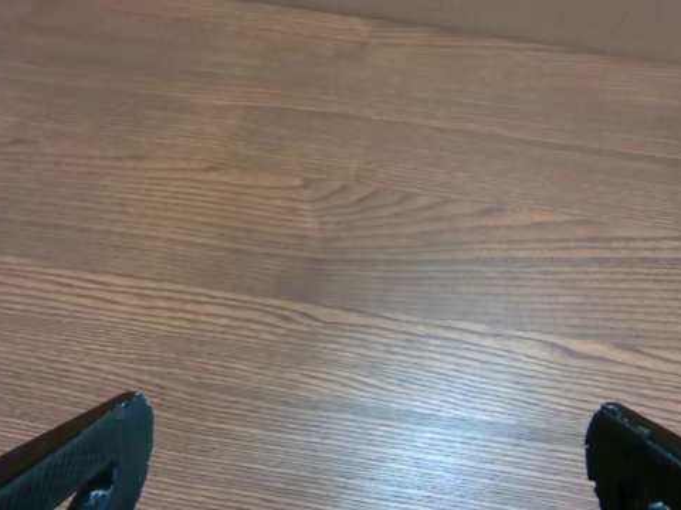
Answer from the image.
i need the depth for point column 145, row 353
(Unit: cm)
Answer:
Maybe 34.0 cm.
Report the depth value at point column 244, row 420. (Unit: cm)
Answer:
Close to 31.7 cm.
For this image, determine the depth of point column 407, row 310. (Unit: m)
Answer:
Maybe 0.358 m.
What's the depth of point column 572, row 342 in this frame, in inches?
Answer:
It's 13.7 in away.
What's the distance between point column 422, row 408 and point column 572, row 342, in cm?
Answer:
I get 13.2 cm.
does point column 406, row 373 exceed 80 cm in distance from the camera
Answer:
Nope.
